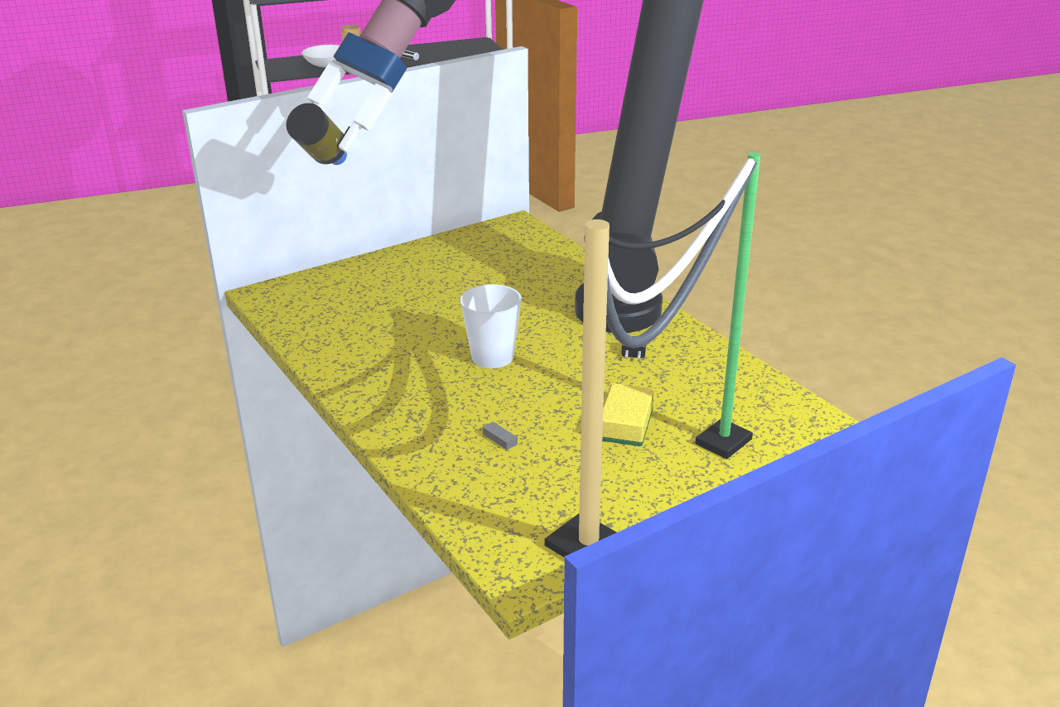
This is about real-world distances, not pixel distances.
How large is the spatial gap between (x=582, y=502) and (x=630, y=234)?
0.552 m

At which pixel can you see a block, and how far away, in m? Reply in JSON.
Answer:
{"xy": [499, 435], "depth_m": 1.467}

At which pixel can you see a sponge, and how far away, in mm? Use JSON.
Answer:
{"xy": [627, 414], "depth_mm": 1468}

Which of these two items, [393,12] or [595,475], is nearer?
[595,475]

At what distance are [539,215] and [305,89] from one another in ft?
7.958

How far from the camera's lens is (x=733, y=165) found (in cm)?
459.4

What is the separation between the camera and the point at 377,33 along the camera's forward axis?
1.598 meters

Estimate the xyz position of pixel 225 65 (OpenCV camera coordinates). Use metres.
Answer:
(-0.934, -0.883, 3.315)

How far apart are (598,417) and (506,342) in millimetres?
456

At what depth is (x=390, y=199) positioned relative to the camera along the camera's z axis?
1.954 metres

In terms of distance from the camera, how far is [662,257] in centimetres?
385.1

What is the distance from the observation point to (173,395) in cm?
312.2

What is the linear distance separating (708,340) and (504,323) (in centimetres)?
33.8

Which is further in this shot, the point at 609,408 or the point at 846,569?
the point at 609,408

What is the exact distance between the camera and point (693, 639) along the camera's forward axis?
3.771 feet

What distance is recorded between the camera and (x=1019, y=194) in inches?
169.61

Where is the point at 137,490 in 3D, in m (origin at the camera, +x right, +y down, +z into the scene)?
(-1.001, 0.349, 2.751)

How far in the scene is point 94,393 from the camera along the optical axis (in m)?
3.133

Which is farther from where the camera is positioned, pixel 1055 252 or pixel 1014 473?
pixel 1055 252
